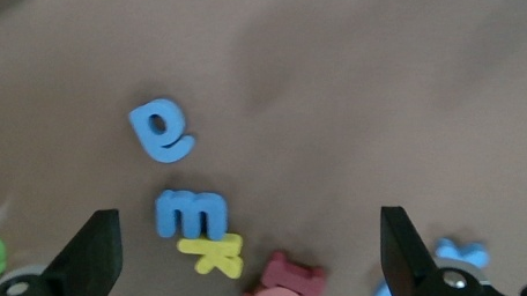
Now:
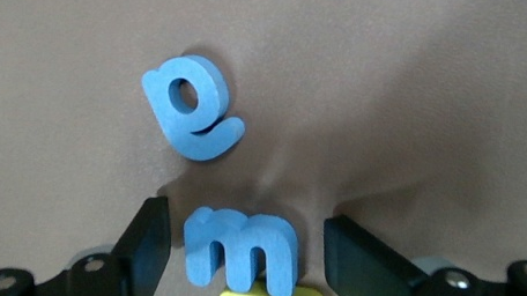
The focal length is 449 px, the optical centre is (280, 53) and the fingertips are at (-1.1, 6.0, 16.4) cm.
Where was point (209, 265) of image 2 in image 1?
[172, 224]
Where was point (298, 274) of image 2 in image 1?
[228, 226]
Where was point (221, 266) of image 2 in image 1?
[179, 224]
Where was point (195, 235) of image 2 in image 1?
[163, 207]
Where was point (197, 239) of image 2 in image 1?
[164, 210]
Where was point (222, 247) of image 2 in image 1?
[180, 213]
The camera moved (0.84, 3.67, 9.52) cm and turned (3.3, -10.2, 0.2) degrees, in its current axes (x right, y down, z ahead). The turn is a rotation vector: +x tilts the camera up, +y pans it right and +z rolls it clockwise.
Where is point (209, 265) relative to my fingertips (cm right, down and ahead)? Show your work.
Match in image 1: (172, 224)
Lens distortion: small
With the camera's turn undone = (172, 224) rotated by (-3.3, 10.2, -0.2) degrees = (253, 250)
Shift in x = 253 - 209 = 44 px
Pixels from centre = 253 - 280 = -27 px
Depth = (focal length × move right - pixels from centre × move ahead) / shift = (449 × 0.84 - (-27) × 9.52) / 44 = (377.16 - (-257.04)) / 44 = 634.2 / 44 = 14.4 cm
Right of the camera = (x - centre x) × depth / focal length = (209 - 280) × 14.4 / 449 = -2.3 cm
Down from the camera = (y - centre y) × depth / focal length = (265 - 53) × 14.4 / 449 = 6.8 cm
From the fingertips = (right, down, depth) - fingertips = (-2.3, 6.8, 14.4) - (-1.1, 6.0, 16.4) = (-1.2, 0.8, -2.0) cm
If I closed now, would that point be between the fingertips? yes
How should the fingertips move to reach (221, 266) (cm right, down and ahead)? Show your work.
Match in image 1: (179, 224)
Lens distortion: small
With the camera's turn undone = (179, 224) rotated by (-3.3, 10.2, -0.2) degrees = (260, 250)
Shift in x = 260 - 221 = 39 px
Pixels from centre = 260 - 280 = -20 px
Depth = (focal length × move right - pixels from centre × move ahead) / shift = (449 × 0.84 - (-20) × 9.52) / 39 = (377.16 - (-190.4)) / 39 = 567.56 / 39 = 14.6 cm
Right of the camera = (x - centre x) × depth / focal length = (221 - 280) × 14.6 / 449 = -1.9 cm
Down from the camera = (y - centre y) × depth / focal length = (266 - 53) × 14.6 / 449 = 6.9 cm
From the fingertips = (right, down, depth) - fingertips = (-1.9, 6.9, 14.6) - (-1.1, 6.0, 16.4) = (-0.8, 0.9, -1.8) cm
If I closed now, would that point be between the fingertips? yes
